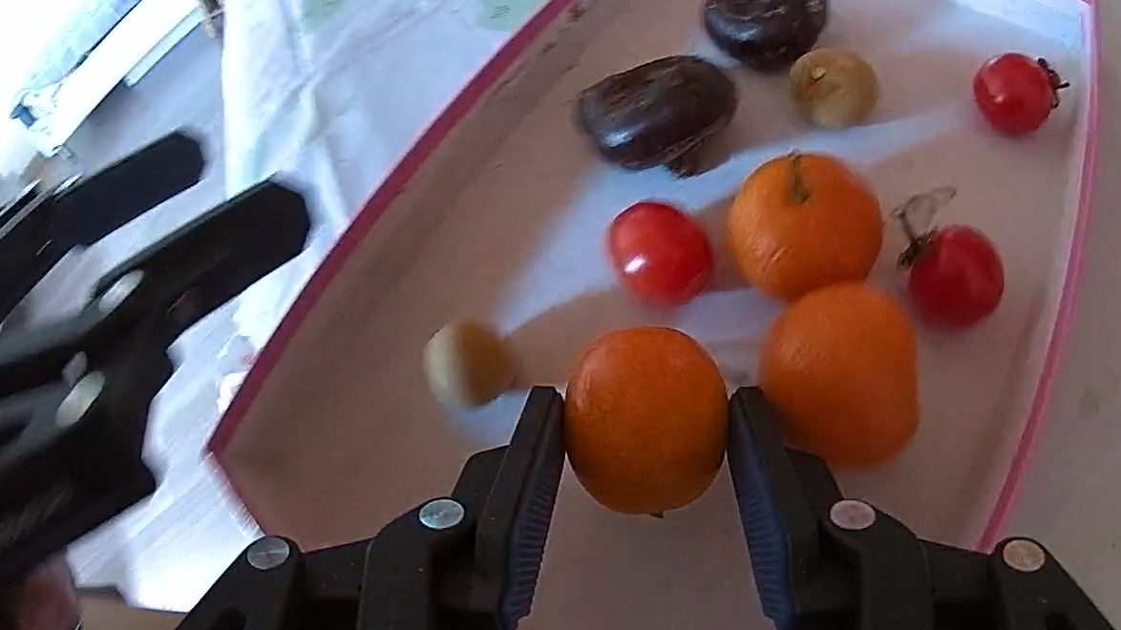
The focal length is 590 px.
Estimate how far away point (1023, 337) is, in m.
0.139
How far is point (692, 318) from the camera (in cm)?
16.2
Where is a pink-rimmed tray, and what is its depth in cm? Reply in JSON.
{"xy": [1089, 115], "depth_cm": 13.8}
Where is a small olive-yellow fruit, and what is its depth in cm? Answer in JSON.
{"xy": [835, 87], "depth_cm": 16.5}
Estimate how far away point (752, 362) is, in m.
0.152
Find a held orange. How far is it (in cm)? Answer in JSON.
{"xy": [645, 418], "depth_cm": 10.7}
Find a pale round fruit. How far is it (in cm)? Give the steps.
Position in the image: (469, 364)
Endpoints: (457, 321), (482, 407)
Span in pixels = sqrt((482 - 457)^2 + (407 - 321)^2) = 90 px
Real span ≈ 2.4 cm
Depth = focal length * real span / span in pixels = 590 * 2.4 / 90 = 15.7 cm
